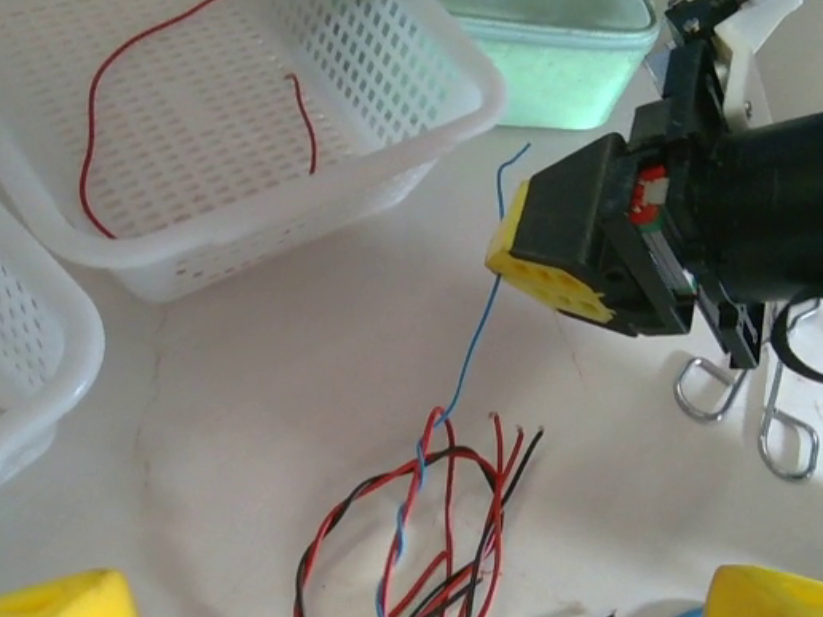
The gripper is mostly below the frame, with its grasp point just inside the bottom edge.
[request] I need the distance from the fingertips to the white basket at (204,188). Tell me briefly.
[reply] roughly 36.8cm
